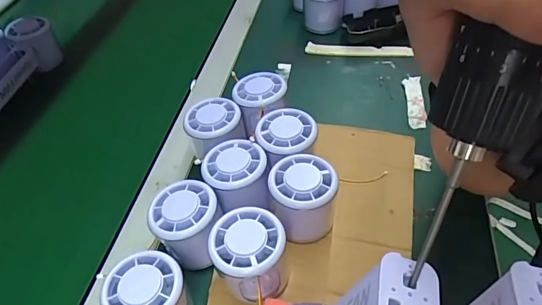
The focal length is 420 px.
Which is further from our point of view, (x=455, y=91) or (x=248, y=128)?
(x=248, y=128)

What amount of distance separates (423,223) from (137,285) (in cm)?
25.3

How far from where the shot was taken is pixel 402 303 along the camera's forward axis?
169mm

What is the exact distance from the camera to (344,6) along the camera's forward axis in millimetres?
582

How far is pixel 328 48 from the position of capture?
0.57 metres

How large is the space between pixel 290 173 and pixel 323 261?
0.269 ft

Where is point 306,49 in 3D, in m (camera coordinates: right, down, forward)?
(0.049, -0.142, 0.574)

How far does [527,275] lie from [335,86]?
14.74 inches

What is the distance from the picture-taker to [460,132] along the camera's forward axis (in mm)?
141

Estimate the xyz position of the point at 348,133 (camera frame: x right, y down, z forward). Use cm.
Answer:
(8.4, -2.1, 45.6)

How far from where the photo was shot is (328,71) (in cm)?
54.3

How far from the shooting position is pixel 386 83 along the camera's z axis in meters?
0.52

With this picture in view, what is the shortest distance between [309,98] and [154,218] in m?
0.25

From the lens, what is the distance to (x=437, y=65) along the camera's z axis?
16.5 centimetres

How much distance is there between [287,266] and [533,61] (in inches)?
10.65

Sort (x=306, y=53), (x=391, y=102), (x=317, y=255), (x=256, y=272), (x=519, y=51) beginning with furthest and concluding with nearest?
(x=306, y=53) > (x=391, y=102) > (x=317, y=255) > (x=256, y=272) > (x=519, y=51)

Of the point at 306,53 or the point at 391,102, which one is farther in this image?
the point at 306,53

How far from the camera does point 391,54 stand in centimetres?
56.2

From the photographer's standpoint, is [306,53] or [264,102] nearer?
[264,102]

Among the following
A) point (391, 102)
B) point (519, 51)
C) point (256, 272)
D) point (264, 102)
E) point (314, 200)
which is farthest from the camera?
point (391, 102)

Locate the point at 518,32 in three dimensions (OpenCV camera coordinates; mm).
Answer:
(71, -34, 119)

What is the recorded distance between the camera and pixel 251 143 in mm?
377

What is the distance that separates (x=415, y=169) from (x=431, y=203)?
0.04 metres
